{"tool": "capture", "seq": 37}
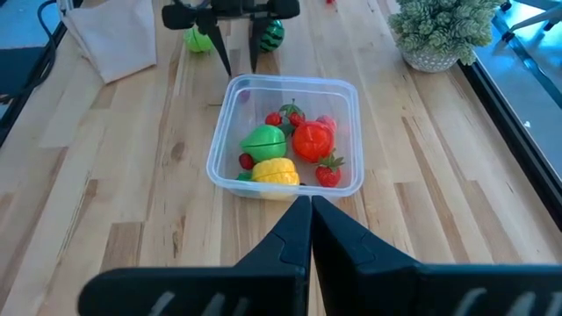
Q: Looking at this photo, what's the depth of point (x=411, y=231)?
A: Roughly 0.337 meters.
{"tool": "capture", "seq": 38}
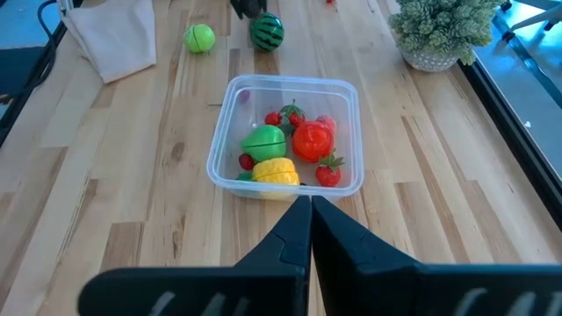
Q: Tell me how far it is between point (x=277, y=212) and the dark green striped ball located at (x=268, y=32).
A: Around 0.305 meters.
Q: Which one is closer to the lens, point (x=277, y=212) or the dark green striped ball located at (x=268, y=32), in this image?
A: Point (x=277, y=212).
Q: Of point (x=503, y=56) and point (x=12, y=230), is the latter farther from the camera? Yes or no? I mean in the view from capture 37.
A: No
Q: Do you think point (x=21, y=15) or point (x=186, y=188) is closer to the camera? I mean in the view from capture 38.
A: Point (x=186, y=188) is closer.
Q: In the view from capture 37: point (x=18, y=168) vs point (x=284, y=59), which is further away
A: Point (x=284, y=59) is further.
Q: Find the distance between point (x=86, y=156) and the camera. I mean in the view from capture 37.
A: 0.392 meters, roughly.
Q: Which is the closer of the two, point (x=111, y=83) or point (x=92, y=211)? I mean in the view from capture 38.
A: Pretty sure it's point (x=92, y=211).
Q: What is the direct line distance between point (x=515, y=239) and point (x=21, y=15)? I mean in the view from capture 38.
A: Estimated: 0.931 meters.
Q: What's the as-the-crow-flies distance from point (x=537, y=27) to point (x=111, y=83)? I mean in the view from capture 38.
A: Roughly 2.696 meters in a straight line.
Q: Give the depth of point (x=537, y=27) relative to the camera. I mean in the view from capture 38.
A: Maybe 1.995 meters.
